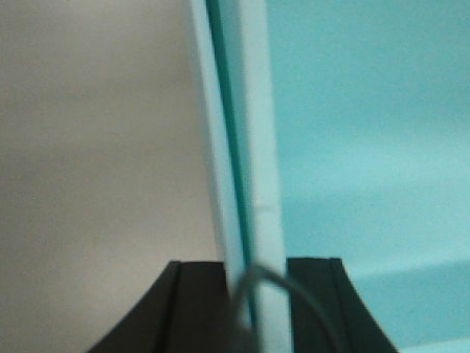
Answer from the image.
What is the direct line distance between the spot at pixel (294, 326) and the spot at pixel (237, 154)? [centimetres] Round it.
3

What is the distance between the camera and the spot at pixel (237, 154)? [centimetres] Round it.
10

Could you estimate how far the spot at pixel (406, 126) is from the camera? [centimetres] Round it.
21

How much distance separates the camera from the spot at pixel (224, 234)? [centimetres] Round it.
10

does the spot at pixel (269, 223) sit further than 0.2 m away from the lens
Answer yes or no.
No.

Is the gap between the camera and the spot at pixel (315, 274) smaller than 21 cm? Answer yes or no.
Yes.

